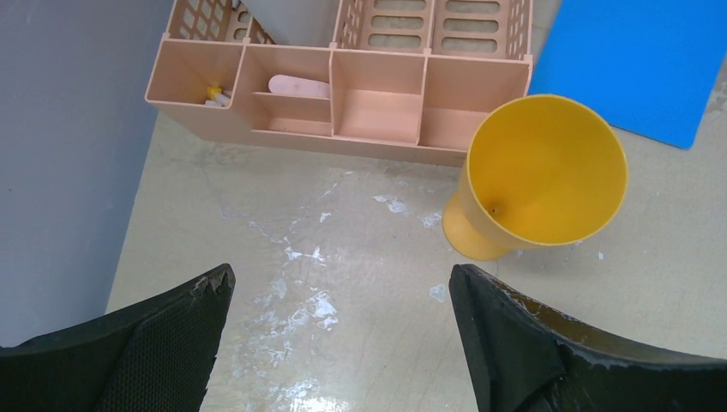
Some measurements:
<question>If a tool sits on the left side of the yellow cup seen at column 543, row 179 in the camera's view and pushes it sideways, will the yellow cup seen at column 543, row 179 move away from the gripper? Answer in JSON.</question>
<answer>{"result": "yes"}</answer>
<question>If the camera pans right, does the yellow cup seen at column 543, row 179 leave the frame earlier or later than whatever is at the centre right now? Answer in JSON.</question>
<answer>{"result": "later"}</answer>
